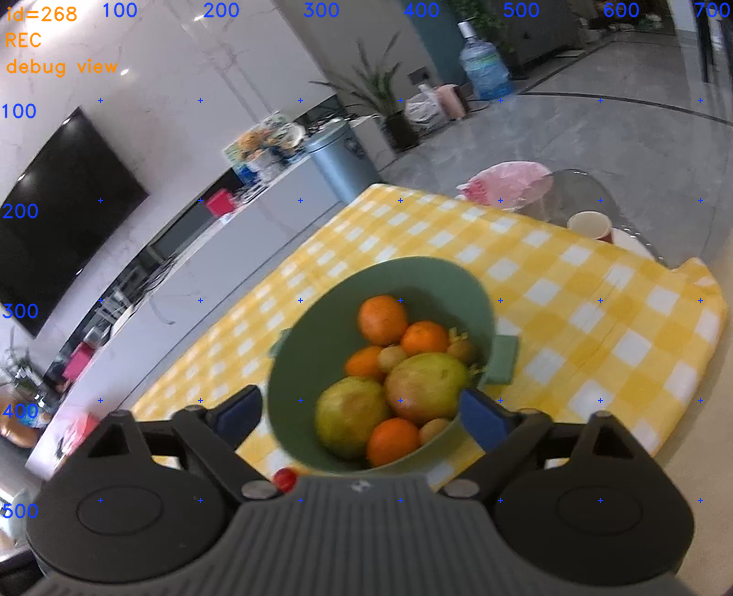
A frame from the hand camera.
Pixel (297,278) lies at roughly 55.3cm from the camera.
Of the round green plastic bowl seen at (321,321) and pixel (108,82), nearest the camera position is the round green plastic bowl seen at (321,321).
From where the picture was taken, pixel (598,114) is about 121.6cm away.
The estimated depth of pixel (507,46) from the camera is 181.3cm.
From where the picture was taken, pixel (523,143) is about 135.2cm away.
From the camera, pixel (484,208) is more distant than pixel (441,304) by 12.9cm.
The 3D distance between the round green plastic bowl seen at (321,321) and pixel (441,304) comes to 11.3cm.
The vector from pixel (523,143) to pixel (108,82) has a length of 212.8cm.
